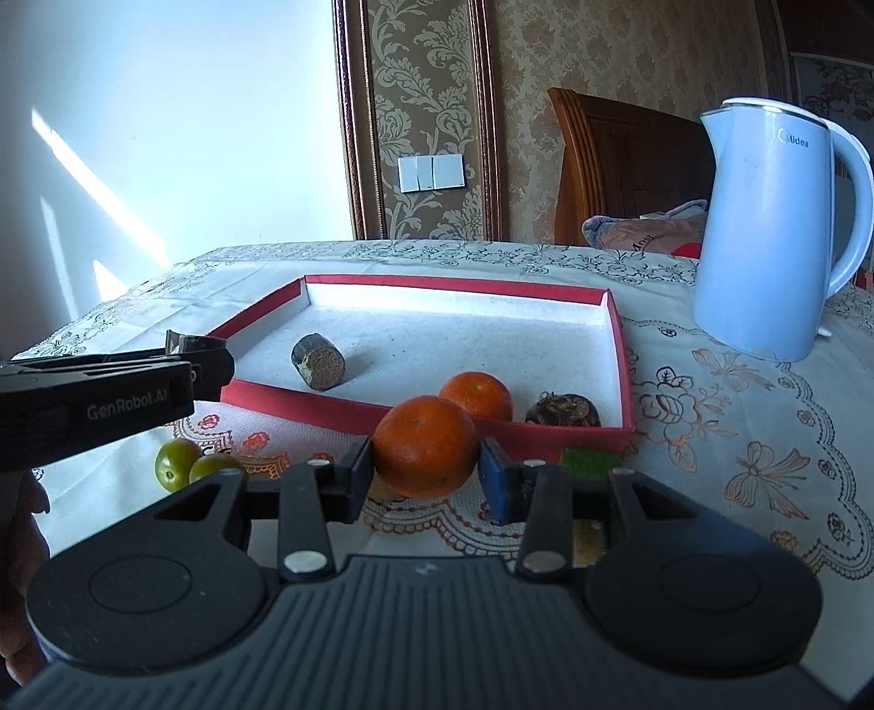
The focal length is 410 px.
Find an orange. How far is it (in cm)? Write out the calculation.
Pixel: (426, 442)
Edge pixels: (420, 396), (431, 497)
Apparent span = sqrt((431 - 420)^2 + (497 - 396)^2) = 102 px
Physical span ≈ 3.6 cm
Depth = focal length * physical span / apparent span = 410 * 3.6 / 102 = 14.5 cm
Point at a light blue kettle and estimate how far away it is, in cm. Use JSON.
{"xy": [766, 279], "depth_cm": 26.0}
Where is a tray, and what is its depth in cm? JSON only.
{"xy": [405, 333], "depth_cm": 36.0}
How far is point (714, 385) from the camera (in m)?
0.25
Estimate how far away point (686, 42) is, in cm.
114.3
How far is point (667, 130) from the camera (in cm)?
119.1
